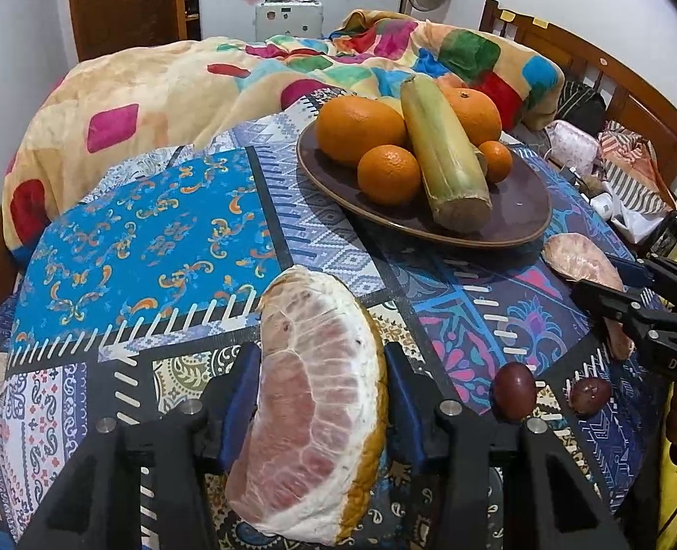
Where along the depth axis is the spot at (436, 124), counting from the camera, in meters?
approx. 0.152 m

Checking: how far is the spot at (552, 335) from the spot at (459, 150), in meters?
approx. 0.115 m

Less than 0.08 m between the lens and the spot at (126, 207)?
no

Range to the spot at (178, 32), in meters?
approx. 1.143 m

